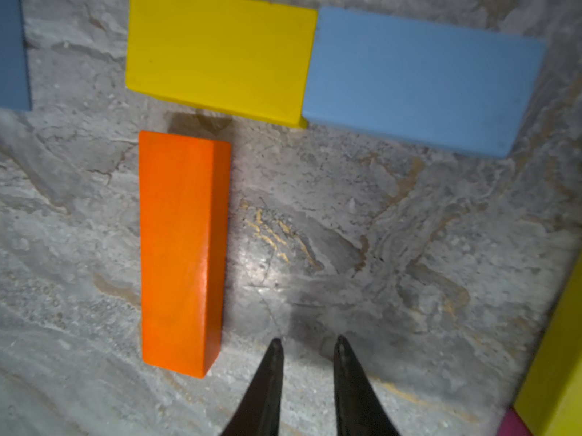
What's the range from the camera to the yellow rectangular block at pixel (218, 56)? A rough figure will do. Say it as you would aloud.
Seven centimetres
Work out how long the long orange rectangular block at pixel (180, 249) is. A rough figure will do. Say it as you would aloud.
Nine centimetres
